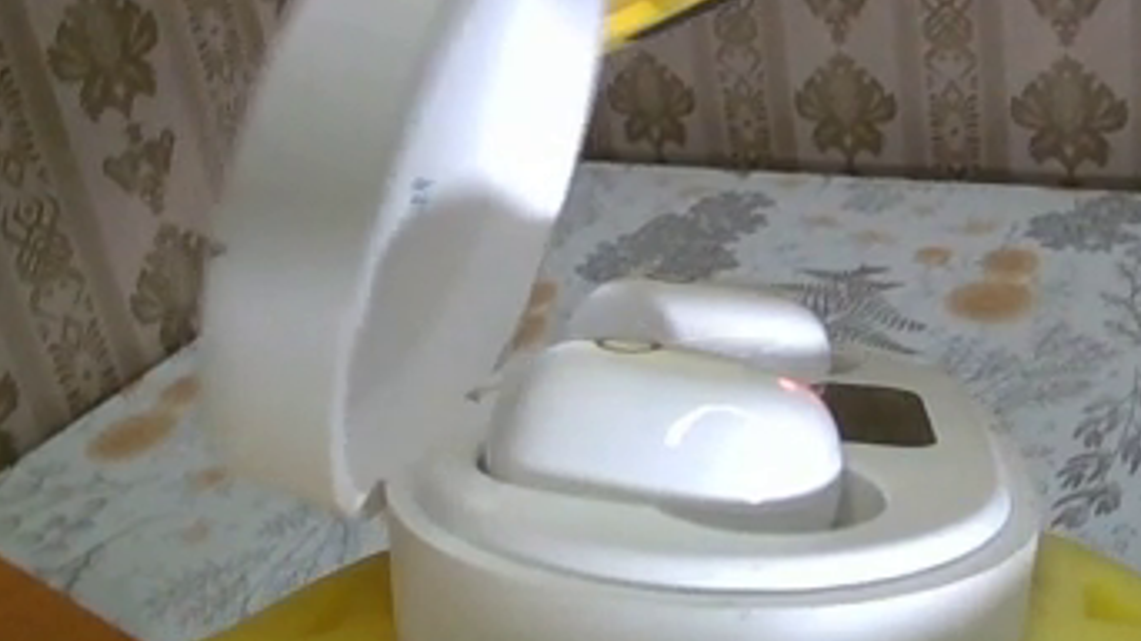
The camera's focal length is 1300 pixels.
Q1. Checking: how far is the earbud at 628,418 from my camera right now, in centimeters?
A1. 7

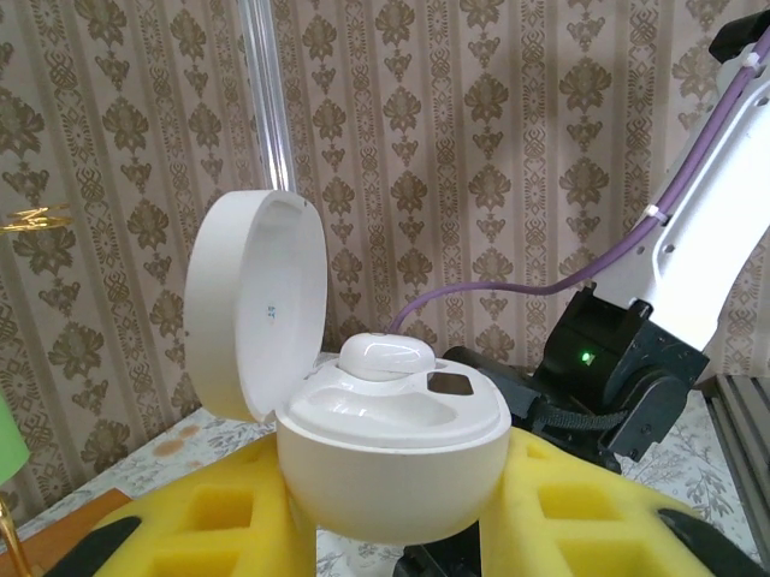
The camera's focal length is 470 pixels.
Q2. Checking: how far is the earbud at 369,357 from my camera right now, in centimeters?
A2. 9

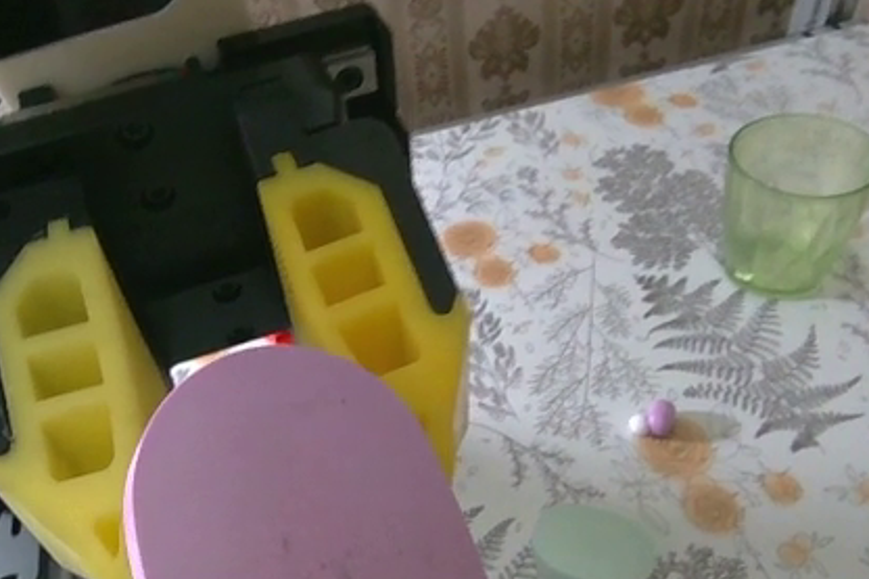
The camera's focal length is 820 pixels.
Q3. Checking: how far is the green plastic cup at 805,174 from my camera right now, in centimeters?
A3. 50

